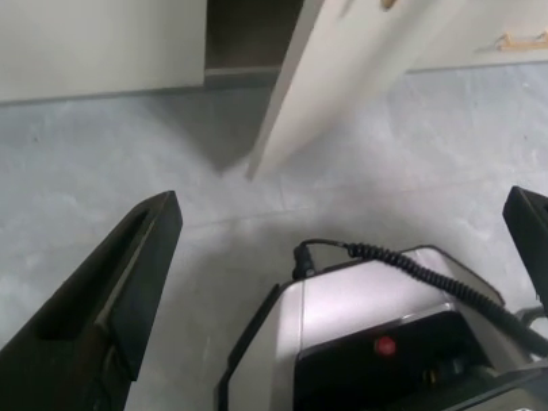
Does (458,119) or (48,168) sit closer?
(48,168)

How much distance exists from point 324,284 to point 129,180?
0.448 metres

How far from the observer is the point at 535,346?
0.643 meters

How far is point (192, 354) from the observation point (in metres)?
0.809

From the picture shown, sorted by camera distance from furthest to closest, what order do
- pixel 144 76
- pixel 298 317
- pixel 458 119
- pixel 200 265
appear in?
pixel 458 119 → pixel 200 265 → pixel 144 76 → pixel 298 317

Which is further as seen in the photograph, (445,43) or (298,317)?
(445,43)

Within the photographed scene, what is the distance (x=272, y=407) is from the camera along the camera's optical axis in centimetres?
55.8

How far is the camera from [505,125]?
3.466 ft

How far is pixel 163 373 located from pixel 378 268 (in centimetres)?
43.9

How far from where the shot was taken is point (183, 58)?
68.1 centimetres

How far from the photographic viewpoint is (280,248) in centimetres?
88.4

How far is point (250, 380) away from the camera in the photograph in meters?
0.571

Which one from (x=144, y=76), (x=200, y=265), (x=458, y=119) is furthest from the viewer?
(x=458, y=119)

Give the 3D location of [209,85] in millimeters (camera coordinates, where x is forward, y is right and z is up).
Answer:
(888, -125, 233)

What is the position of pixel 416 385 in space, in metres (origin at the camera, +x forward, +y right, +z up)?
(0.609, 0.205, -0.261)

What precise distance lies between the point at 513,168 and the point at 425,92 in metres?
0.287

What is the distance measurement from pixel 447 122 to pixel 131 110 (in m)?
0.697

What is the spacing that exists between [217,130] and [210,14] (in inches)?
8.41

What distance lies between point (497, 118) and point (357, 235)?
0.488 meters

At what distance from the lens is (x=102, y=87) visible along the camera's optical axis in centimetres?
72.9

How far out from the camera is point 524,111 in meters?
1.077

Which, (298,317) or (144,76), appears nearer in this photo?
(298,317)

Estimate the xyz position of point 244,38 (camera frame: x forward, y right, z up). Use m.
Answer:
(0.831, -0.053, 0.307)
